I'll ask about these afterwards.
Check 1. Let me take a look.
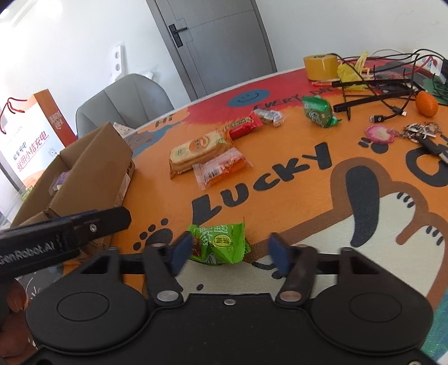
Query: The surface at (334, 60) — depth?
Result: 348 millimetres
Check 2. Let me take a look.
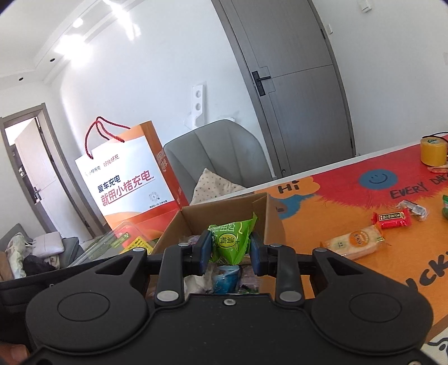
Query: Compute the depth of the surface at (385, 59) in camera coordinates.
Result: 764 millimetres
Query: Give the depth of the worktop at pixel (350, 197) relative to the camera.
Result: 371 millimetres
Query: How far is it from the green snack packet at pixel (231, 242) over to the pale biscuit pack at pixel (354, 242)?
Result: 210 millimetres
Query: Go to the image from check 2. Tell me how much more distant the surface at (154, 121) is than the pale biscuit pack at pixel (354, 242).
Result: 1680 millimetres
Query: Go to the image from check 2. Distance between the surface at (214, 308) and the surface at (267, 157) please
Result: 1976 millimetres
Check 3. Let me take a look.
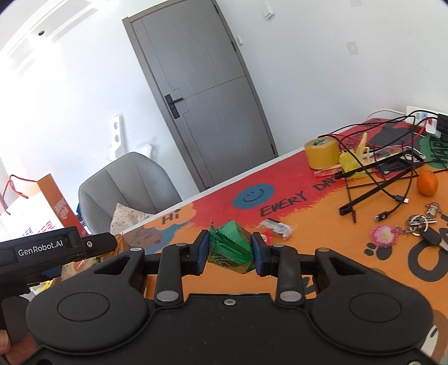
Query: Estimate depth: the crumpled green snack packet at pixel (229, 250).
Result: 126 millimetres
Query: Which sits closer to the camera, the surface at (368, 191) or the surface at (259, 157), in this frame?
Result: the surface at (368, 191)
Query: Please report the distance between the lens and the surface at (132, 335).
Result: 38 millimetres
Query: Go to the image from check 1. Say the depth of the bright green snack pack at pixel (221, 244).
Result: 133 millimetres
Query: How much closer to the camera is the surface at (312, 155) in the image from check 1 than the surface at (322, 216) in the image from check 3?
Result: 84 millimetres
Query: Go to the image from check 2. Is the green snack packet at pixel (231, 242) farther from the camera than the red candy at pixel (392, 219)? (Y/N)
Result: N
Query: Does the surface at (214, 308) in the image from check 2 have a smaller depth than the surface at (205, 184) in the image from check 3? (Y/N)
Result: Y
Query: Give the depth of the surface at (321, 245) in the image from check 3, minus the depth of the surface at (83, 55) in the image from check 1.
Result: -1031 millimetres
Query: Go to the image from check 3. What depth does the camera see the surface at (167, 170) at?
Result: 1934 millimetres
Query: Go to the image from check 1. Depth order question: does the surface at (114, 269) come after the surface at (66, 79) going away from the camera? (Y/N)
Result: N
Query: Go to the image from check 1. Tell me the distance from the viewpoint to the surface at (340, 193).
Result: 178 millimetres
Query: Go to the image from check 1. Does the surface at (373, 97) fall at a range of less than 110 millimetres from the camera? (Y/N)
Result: N
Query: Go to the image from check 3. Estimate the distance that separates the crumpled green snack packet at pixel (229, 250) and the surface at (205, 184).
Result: 1960 millimetres
